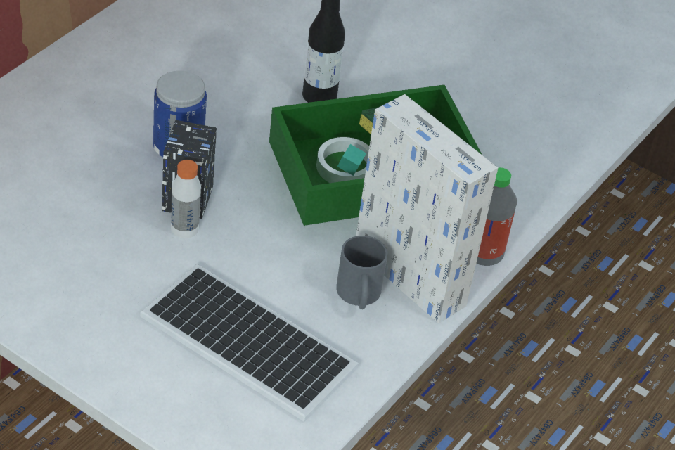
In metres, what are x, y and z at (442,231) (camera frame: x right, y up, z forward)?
(0.150, -0.010, 2.315)

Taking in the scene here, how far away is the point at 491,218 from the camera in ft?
8.031

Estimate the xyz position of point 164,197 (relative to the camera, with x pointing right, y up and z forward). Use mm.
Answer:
(-269, 42, 2513)

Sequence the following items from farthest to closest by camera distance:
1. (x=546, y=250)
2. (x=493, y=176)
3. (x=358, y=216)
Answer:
(x=546, y=250) > (x=358, y=216) > (x=493, y=176)

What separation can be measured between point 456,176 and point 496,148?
1.638ft

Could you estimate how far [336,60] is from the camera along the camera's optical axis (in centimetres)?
268.8

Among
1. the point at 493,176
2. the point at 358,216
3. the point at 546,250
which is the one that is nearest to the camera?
the point at 493,176

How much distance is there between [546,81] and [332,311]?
691 millimetres

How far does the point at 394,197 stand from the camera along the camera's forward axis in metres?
2.370

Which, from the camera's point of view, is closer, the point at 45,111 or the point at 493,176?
the point at 493,176

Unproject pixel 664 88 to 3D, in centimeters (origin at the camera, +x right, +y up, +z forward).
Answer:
(58.1, 24.3, 287.6)

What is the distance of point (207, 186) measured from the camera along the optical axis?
2.515 meters

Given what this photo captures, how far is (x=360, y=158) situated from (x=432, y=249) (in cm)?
28.6

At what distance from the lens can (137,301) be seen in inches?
94.38

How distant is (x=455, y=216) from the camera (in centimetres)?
227.4

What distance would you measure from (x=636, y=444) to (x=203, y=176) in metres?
1.242

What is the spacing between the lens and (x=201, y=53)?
2.818m

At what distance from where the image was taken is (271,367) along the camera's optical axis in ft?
7.580

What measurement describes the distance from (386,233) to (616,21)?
2.704ft

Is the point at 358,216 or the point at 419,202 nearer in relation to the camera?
the point at 419,202

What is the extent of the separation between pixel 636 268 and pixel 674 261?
9.6 centimetres

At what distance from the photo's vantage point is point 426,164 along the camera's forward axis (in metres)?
2.275
